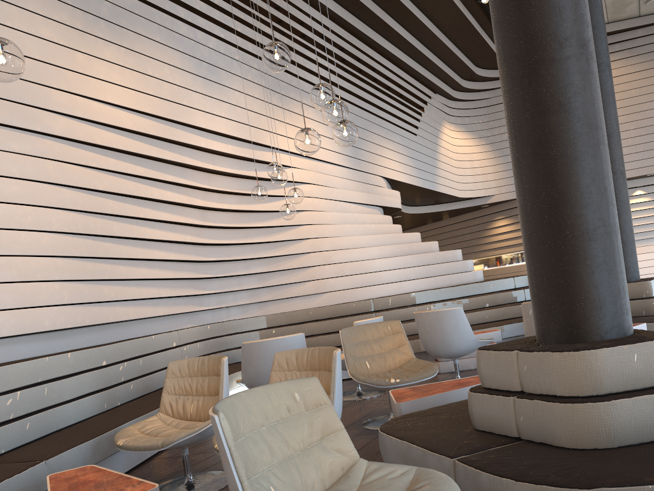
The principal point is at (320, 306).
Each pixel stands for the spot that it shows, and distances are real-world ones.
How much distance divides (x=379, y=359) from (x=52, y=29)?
358 centimetres

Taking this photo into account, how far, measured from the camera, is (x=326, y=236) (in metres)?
7.48

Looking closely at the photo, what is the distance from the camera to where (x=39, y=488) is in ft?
10.0

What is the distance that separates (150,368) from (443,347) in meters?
2.78

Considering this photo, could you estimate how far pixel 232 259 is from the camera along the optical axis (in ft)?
22.2

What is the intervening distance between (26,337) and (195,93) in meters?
2.96

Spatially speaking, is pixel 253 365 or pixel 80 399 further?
pixel 253 365

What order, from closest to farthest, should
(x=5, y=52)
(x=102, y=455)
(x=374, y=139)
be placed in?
(x=5, y=52), (x=102, y=455), (x=374, y=139)

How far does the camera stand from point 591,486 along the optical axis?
1.73m

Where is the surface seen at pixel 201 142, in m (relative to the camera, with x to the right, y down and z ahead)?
(-1.20, -1.65, 5.67)

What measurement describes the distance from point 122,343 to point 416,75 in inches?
360

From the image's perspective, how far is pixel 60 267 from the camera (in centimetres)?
420

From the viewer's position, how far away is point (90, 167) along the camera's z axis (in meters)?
4.56

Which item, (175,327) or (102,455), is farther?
(175,327)

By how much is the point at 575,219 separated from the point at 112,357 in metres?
3.80

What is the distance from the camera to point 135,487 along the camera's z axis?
2.36 meters

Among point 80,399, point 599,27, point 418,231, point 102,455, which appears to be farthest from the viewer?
point 418,231

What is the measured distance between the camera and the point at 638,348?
2046mm

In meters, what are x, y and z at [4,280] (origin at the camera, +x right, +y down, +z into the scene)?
(-2.10, -0.17, 3.74)

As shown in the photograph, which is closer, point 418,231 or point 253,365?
point 253,365

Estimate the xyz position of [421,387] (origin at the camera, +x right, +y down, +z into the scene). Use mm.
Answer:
(651, 525, 3639)

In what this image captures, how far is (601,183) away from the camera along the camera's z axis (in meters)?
2.22

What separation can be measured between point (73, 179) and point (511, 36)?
3.39 metres
